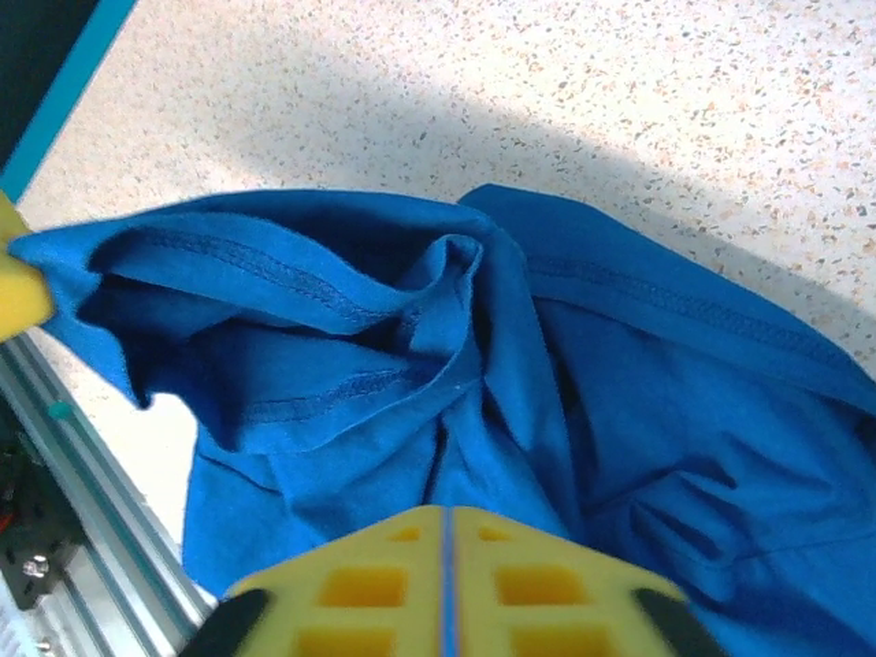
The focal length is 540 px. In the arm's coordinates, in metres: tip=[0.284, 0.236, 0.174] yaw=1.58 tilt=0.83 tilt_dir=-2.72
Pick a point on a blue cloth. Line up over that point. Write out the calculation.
Blue cloth: at (378, 355)
Spot straight below the gripper: (562, 512)
Gap right in the picture ≈ -0.042 m
Gap up in the picture ≈ 0.046 m
Picture right, in the arm's axes = (cos(yaw), sin(yaw)) = (cos(1.58), sin(1.58)) = (-0.009, 1.000)
Picture up, in the arm's axes = (-sin(yaw), cos(yaw)) = (-1.000, -0.009)
Move = gap right * picture right + gap up * picture up = -0.042 * (-0.009, 1.000) + 0.046 * (-1.000, -0.009) = (-0.046, -0.042) m
New position = tip + move = (0.284, 0.236) + (-0.046, -0.042) = (0.238, 0.194) m
Length of the move = sqrt((-0.046)^2 + (-0.042)^2) = 0.062 m
Lined up already (within 0.02 m)? 0.062 >= 0.02, so no
